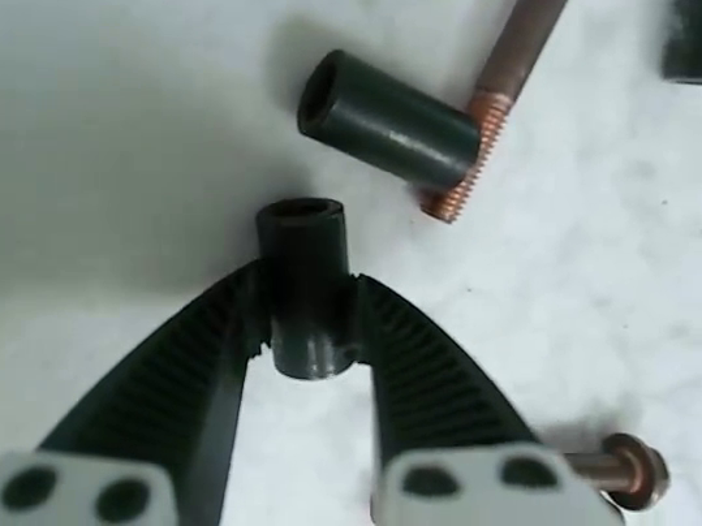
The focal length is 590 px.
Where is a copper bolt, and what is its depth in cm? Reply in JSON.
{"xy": [538, 25], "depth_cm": 13.7}
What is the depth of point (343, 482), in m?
0.15
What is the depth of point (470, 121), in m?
0.13
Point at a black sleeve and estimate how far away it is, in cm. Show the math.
Location: (306, 279)
Endpoints: (297, 198), (319, 379)
Size in pixels = sqrt((319 - 297)**2 + (379 - 198)**2) = 182 px
Physical size ~ 4.0 cm
Depth = focal length * physical size / size in pixels = 590 * 4.0 / 182 = 13.0 cm
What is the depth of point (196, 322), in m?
0.11
